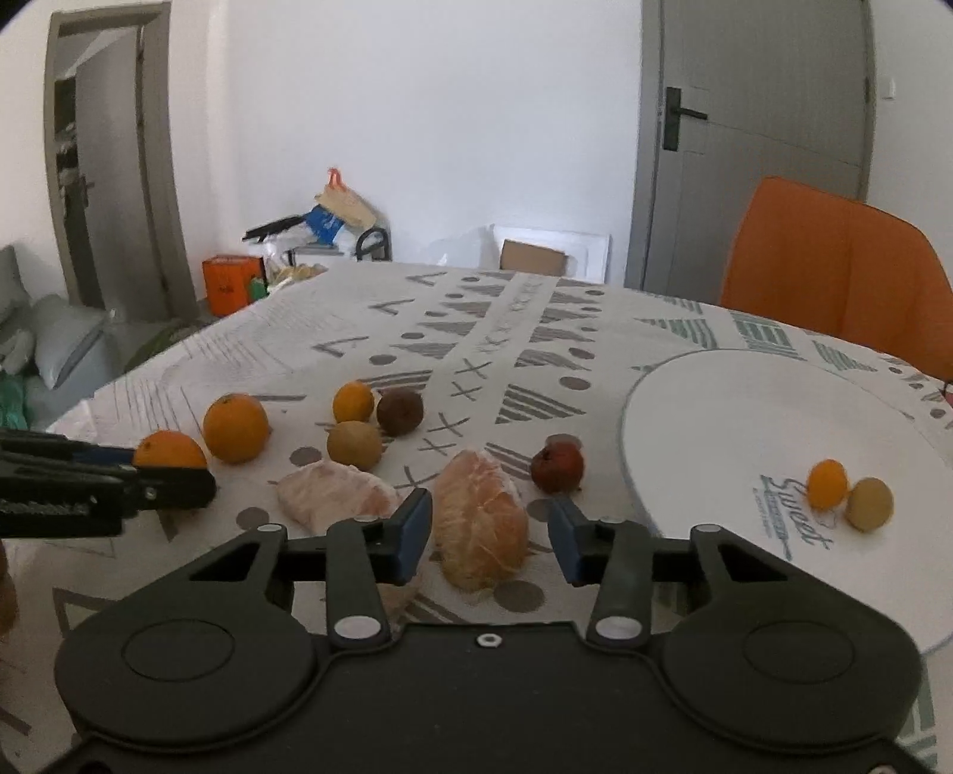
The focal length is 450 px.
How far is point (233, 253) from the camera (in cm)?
220.1
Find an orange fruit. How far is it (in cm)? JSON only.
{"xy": [236, 428], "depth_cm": 20.3}
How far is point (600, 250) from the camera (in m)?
1.55
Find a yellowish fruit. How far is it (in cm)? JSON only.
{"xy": [355, 445], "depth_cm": 20.4}
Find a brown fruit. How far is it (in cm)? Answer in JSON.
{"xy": [402, 406], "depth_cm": 23.3}
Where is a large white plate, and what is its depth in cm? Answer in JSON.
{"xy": [722, 433], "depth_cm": 21.7}
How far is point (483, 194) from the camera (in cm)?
161.8
